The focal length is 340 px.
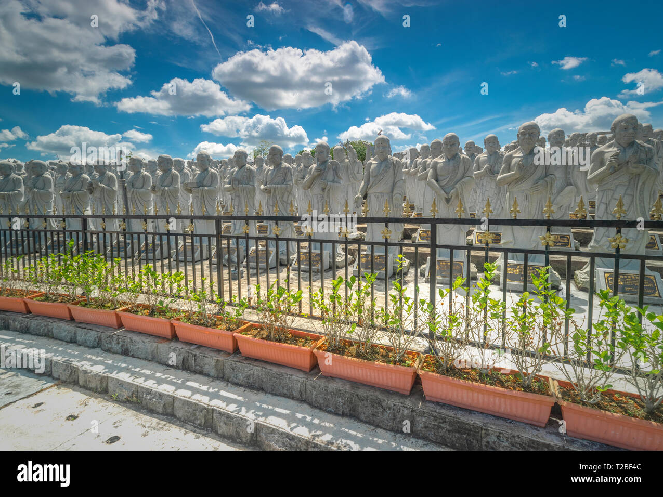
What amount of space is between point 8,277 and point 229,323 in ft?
15.8

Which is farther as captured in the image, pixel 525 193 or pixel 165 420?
pixel 525 193

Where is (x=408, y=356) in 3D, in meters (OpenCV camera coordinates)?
(0.74, 1.04, 3.23)

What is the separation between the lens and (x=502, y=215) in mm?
9550

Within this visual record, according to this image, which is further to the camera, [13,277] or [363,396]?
[13,277]

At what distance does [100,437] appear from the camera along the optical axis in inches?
117

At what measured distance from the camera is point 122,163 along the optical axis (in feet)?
45.9

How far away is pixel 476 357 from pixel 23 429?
4.34m

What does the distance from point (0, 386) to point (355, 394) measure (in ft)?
13.8

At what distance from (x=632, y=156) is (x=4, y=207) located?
18.8m

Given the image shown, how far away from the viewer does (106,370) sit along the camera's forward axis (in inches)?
154

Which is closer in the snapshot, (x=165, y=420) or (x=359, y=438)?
(x=359, y=438)

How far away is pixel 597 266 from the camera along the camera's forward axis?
21.8 feet

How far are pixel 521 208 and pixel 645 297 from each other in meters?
2.55

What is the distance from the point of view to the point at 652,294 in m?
5.77

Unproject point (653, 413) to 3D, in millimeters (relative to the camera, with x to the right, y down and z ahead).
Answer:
(2164, 1107, 2283)

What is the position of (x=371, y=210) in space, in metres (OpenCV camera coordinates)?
(0.93, -0.90, 7.97)

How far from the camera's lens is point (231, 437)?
3.01 metres

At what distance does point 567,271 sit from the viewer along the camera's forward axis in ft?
9.64

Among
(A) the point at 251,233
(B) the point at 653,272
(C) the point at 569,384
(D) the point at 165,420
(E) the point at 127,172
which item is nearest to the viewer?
(C) the point at 569,384

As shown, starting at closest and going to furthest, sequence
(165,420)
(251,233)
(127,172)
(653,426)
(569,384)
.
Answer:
1. (653,426)
2. (569,384)
3. (165,420)
4. (251,233)
5. (127,172)

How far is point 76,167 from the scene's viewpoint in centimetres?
1109

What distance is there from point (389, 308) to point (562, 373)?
2.71 metres
